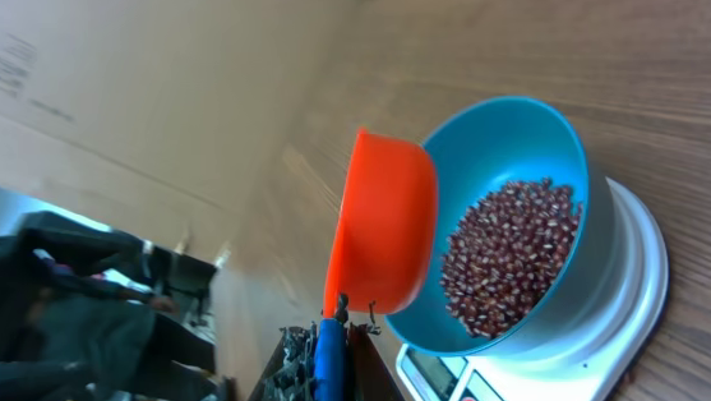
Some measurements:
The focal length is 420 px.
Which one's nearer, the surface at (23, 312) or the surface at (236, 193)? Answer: The surface at (23, 312).
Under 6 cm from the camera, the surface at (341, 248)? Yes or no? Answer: no
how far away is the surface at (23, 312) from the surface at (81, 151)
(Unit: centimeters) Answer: approx 70.8 cm
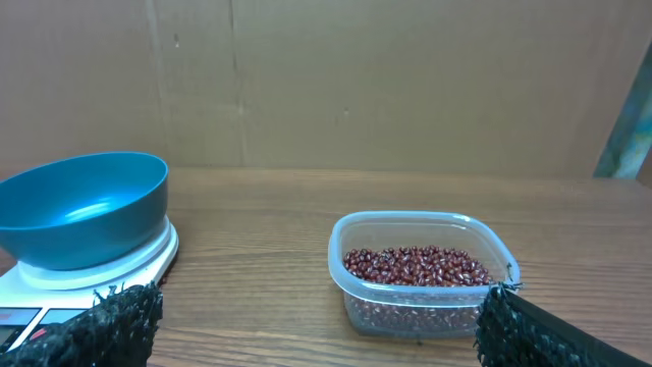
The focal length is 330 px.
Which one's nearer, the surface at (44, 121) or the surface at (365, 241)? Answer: The surface at (365, 241).
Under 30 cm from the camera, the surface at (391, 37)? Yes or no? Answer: no
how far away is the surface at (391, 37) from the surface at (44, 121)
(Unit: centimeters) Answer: approx 65.8 cm
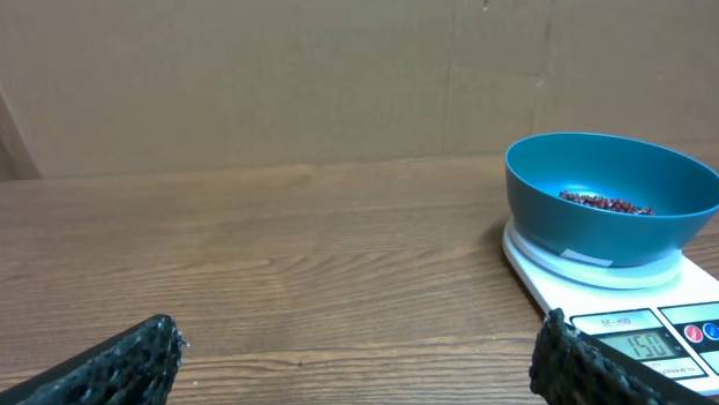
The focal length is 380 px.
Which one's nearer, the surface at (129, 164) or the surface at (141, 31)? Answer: The surface at (141, 31).
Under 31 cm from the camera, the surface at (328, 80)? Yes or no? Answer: no
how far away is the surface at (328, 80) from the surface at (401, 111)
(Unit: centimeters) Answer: approx 12.2 cm
